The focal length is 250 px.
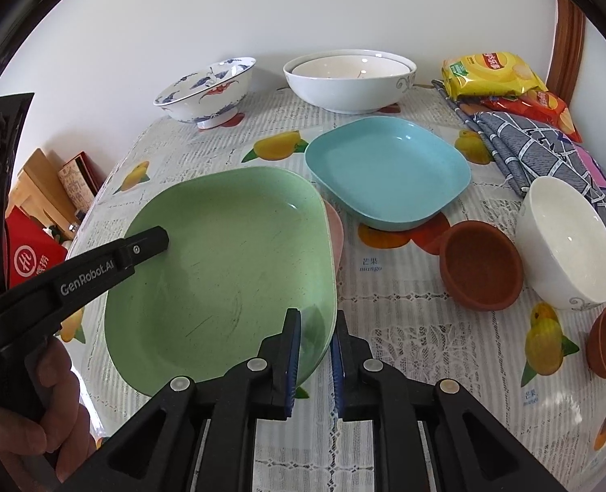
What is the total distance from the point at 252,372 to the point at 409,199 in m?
0.195

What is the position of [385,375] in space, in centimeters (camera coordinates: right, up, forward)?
(2.5, -4.0, 6.7)

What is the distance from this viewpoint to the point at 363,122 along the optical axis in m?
0.248

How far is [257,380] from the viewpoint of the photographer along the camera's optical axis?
0.224ft

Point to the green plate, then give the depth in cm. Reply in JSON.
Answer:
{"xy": [229, 269], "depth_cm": 15.8}

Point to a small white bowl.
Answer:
(566, 241)

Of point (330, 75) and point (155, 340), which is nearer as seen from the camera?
point (155, 340)

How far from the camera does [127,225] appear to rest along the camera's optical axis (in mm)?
262

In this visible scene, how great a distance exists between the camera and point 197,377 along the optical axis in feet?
0.411

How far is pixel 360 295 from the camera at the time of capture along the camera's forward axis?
0.563 ft

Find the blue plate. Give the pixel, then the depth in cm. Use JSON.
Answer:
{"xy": [387, 172], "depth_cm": 23.0}

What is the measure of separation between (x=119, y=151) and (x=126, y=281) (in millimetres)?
615

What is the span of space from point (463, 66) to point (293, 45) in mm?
300

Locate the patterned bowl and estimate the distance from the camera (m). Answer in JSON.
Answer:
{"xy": [207, 91], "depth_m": 0.272}

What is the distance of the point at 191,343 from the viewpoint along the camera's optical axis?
0.138m

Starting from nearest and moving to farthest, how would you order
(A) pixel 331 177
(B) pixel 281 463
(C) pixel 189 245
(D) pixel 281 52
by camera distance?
1. (B) pixel 281 463
2. (C) pixel 189 245
3. (A) pixel 331 177
4. (D) pixel 281 52

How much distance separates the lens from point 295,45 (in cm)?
35.2

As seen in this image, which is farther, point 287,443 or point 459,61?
point 459,61

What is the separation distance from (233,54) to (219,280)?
449mm

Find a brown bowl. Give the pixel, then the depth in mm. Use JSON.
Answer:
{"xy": [480, 265], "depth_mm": 148}

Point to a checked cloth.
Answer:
[545,148]

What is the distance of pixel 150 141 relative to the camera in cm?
38.7

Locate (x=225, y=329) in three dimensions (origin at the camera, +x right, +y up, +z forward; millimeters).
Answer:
(-47, -50, 140)
